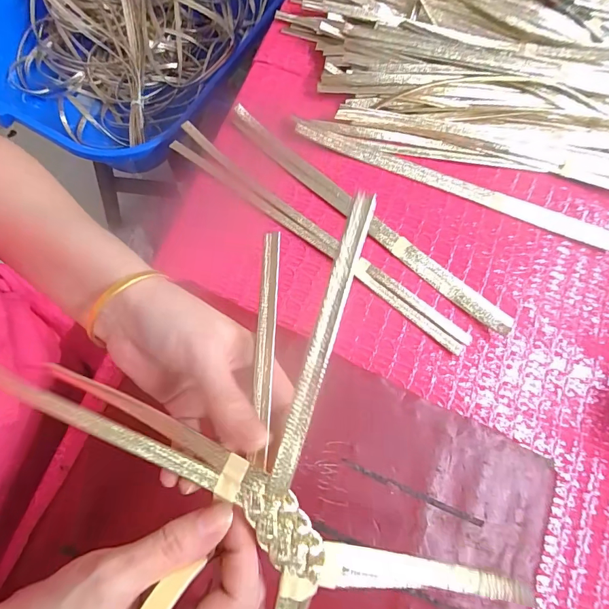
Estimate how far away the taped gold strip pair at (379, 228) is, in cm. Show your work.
Endpoints: (233, 113), (509, 332)
Physical size ≈ 31.6 cm
Size in the image = sqrt((509 - 233)^2 + (332 - 113)^2) = 352 px
Focal length ≈ 390 px
Distance from the camera = focal length * physical size / size in the image = 390 * 31.6 / 352 = 35.0 cm
